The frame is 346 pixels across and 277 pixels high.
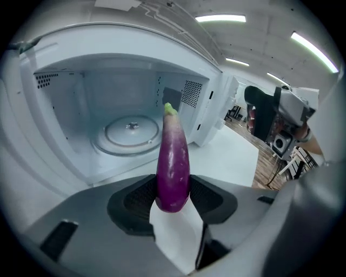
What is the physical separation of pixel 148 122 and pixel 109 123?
0.462 ft

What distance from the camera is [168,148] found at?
0.10 m

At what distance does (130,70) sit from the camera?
0.24 metres

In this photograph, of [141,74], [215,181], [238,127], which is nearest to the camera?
[215,181]

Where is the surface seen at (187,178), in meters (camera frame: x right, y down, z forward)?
(0.018, 0.049, 0.089)

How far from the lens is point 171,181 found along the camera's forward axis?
0.08 m

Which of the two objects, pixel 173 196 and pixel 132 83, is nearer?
pixel 173 196

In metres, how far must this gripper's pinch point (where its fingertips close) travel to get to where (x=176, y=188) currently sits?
0.03

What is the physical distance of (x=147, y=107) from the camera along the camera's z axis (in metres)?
0.38

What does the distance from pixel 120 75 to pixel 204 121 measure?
351 mm

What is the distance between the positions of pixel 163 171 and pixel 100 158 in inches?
6.34

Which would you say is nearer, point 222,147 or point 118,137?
point 118,137

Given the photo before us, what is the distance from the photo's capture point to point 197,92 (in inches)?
7.66

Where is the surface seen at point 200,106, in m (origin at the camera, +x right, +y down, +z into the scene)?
(0.073, -0.079, 0.200)

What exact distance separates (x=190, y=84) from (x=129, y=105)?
273mm

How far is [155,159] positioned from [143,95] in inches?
11.44

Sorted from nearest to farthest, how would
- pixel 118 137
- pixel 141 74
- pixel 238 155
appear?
1. pixel 118 137
2. pixel 141 74
3. pixel 238 155

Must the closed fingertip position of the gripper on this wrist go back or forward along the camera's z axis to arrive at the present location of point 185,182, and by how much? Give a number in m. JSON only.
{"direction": "back", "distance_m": 0.024}

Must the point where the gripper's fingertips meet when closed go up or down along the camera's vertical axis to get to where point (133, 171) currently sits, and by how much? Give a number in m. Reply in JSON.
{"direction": "down", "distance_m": 0.034}

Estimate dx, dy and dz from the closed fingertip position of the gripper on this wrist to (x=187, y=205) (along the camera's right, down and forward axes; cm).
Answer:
(2.7, 10.0, 3.8)

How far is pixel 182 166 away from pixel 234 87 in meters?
0.26

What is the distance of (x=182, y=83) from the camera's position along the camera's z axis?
0.22 m

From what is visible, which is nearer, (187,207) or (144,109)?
(187,207)

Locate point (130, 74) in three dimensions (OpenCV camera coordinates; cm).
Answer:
(-16.4, -24.7, 25.2)

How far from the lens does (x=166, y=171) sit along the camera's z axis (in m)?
0.09

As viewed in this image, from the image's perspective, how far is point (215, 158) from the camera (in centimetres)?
27.4

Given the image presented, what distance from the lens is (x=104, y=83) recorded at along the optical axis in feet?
0.70
